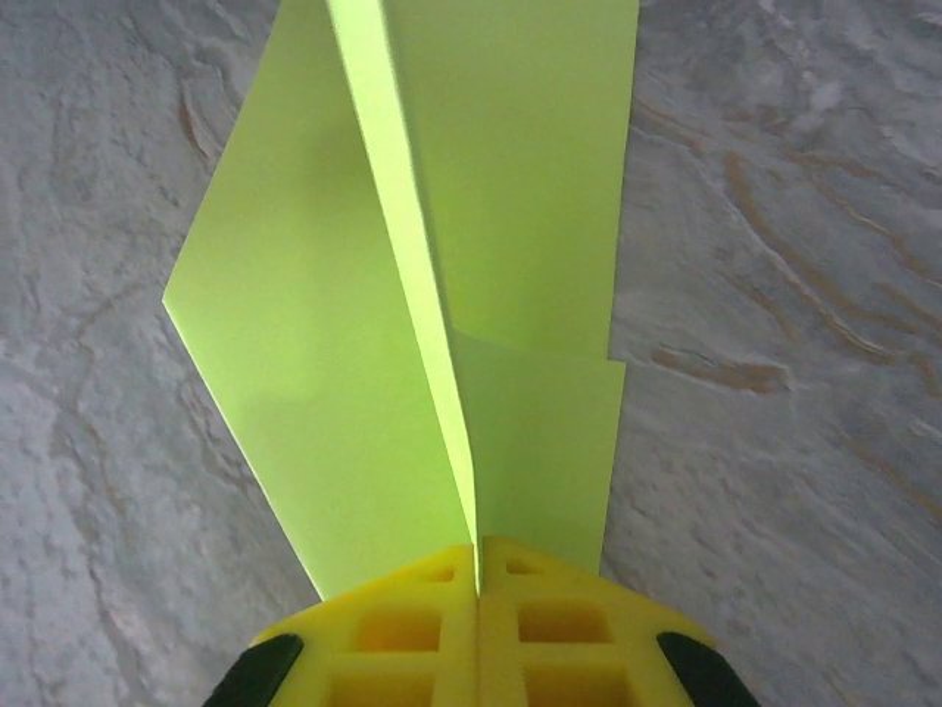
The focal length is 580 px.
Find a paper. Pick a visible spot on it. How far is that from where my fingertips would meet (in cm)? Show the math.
Where the fingertips would meet: pixel (479, 571), depth ≈ 9.3 cm
Paper: pixel (387, 298), depth ≈ 11.9 cm
Forward = object depth - fingertip depth = 11.9 - 9.3 = 2.6 cm
Right of the fingertips ≈ -1.9 cm
Down from the fingertips ≈ -4.7 cm
Straight-line distance = √(forward² + right² + down²) = √(2.6² + (-1.9)² + (-4.7)²) = 5.7 cm
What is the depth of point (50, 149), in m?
0.145
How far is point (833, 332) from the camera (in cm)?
10.7
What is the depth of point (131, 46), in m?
0.156
